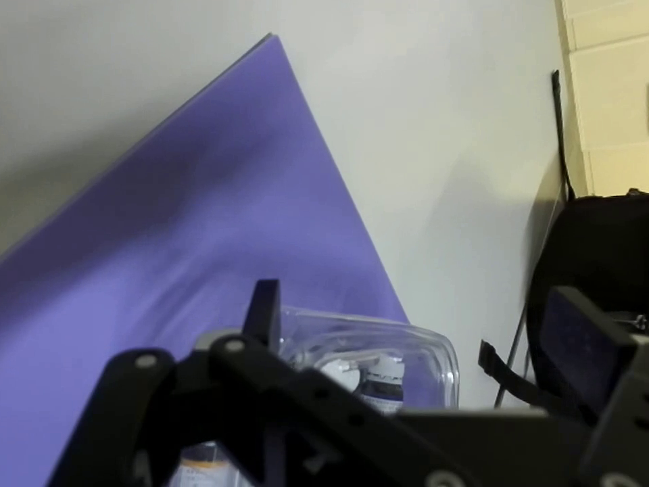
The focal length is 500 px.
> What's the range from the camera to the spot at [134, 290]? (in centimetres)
19.6 cm.
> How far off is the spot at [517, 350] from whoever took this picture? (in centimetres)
62.7 cm.
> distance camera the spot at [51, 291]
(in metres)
0.171 m.
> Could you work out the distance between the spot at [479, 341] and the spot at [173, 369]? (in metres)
0.457 m.
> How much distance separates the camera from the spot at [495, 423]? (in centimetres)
9.4 cm.
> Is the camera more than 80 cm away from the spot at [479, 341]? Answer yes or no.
No.
